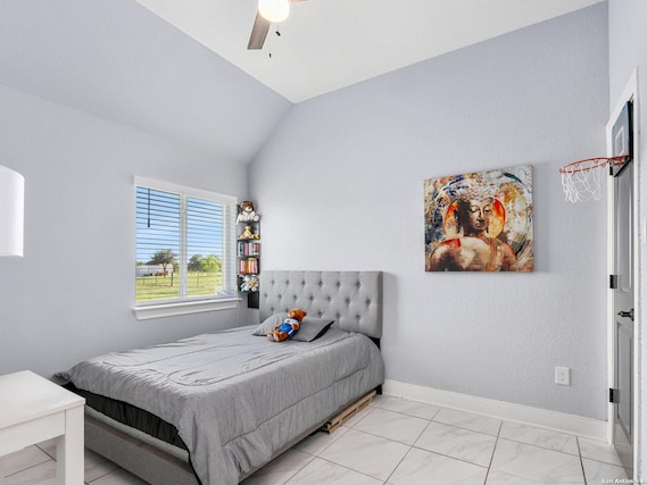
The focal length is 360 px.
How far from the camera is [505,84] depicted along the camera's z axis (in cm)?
275

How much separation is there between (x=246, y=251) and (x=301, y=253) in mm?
765

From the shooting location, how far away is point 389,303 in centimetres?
327

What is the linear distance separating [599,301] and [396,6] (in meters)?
2.48

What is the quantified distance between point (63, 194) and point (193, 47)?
1.54 meters

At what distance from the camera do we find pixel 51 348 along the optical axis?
8.87ft

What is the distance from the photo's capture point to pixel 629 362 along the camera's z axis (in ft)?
6.24

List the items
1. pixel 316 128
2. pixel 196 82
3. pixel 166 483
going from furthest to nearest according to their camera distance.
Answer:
pixel 316 128 → pixel 196 82 → pixel 166 483

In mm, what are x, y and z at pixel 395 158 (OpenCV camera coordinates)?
(664, -773, 3268)

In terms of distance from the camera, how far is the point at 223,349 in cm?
277

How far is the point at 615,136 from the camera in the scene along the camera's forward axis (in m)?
2.12

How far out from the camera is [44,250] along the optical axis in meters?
2.68

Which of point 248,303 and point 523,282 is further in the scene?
point 248,303

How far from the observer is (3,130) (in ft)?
8.25

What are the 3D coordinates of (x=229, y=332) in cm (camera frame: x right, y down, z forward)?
(-90, 87, 347)

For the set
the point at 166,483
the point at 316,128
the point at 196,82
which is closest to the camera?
the point at 166,483

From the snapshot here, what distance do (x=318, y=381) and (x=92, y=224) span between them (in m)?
2.20

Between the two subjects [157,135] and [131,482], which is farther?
[157,135]

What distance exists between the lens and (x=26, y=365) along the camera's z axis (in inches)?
102

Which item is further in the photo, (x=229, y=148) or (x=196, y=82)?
(x=229, y=148)

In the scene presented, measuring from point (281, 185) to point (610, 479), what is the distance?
356 centimetres

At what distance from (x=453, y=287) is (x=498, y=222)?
64cm

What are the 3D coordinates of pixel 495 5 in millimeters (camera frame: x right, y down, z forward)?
(1210, -1669, 2472)
